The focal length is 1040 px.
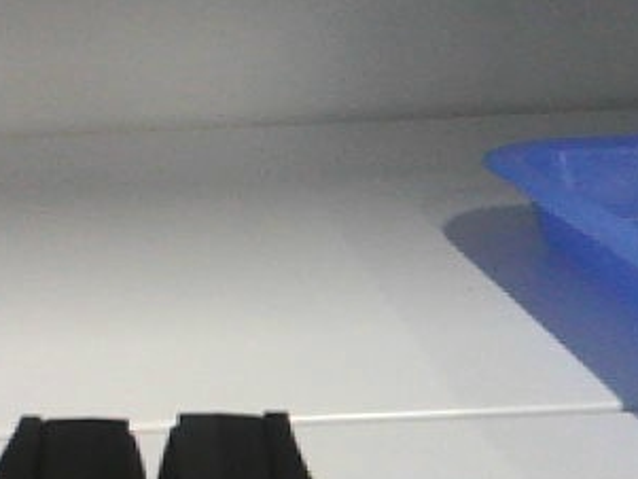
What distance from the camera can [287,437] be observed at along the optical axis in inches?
4.26

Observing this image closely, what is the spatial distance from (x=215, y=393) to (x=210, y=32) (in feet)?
1.13

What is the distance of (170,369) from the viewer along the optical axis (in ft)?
0.90

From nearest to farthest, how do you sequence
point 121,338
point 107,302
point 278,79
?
point 121,338, point 107,302, point 278,79

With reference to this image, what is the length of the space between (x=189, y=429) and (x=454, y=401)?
6.20 inches

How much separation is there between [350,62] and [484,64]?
0.244 feet

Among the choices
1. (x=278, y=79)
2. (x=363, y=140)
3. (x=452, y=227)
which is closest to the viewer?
(x=452, y=227)

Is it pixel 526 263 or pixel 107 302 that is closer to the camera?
pixel 107 302

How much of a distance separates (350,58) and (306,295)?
29.3 centimetres

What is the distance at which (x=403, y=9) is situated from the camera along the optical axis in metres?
0.59

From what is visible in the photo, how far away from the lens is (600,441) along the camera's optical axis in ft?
0.80

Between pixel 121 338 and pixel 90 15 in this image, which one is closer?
pixel 121 338

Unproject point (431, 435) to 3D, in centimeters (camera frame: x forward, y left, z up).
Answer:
(24.5, -2.5, -4.4)

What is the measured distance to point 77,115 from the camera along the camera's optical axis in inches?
22.28

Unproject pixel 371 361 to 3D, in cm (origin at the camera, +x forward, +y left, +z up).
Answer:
(27.9, -1.3, -3.2)

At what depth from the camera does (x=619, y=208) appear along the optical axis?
0.39 metres

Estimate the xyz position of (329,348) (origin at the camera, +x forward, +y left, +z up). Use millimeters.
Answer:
(286, -3, -29)

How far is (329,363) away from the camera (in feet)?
0.91

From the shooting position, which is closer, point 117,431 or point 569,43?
point 117,431

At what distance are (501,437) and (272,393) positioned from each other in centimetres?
5.5

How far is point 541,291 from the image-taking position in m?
0.33

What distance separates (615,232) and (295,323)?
8.9cm

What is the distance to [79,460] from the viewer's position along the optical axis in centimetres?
10.0
